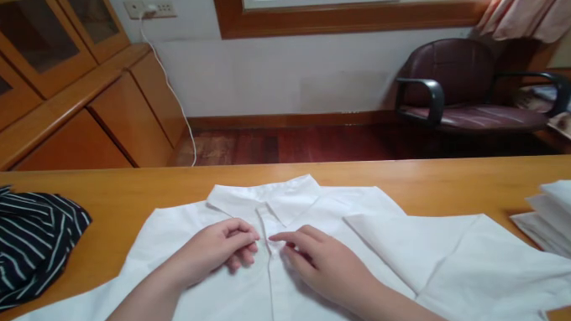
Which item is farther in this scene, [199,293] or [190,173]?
[190,173]

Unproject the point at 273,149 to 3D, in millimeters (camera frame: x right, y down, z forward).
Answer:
(-81, -95, 1688)

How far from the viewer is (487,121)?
125.3 cm

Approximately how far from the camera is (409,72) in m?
1.475

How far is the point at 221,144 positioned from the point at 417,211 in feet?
4.762

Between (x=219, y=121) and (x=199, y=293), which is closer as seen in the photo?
(x=199, y=293)

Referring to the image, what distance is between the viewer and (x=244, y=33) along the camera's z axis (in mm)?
1398

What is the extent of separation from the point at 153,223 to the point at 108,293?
12.8 cm

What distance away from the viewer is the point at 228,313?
0.973 feet

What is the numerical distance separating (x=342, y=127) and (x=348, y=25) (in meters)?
0.720

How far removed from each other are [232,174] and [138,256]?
10.44 inches

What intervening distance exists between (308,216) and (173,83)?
59.69 inches

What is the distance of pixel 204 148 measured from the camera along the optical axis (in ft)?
5.507

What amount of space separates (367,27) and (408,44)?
0.816ft

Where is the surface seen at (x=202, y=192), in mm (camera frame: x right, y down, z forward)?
(-164, 86, 505)

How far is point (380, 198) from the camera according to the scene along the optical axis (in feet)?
1.474

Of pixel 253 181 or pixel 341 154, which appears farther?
pixel 341 154

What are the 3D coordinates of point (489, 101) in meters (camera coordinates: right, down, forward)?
(1.117, -0.430, 1.587)

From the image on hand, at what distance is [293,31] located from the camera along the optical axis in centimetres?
142.2

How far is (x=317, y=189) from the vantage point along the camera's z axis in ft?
1.505

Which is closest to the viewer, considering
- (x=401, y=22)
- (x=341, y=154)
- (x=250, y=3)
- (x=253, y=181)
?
(x=253, y=181)

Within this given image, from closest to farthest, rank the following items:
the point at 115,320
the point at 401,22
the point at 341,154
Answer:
1. the point at 115,320
2. the point at 401,22
3. the point at 341,154

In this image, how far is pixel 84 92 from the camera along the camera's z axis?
0.882m
